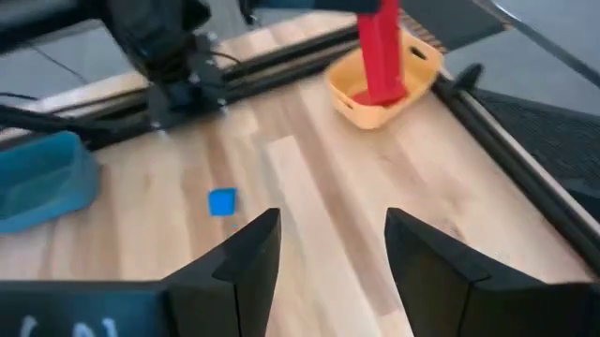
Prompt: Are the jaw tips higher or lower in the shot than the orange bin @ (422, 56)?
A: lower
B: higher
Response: A

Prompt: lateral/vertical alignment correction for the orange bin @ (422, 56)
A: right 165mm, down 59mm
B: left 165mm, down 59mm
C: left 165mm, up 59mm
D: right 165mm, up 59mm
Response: D

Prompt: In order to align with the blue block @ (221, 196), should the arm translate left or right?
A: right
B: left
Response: B

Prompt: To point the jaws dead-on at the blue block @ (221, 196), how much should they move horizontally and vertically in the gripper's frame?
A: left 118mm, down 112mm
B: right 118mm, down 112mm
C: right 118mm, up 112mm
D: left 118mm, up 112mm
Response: A

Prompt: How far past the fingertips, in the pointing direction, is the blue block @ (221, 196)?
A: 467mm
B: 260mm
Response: B

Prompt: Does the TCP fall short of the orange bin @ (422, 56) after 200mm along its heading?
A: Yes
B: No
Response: A

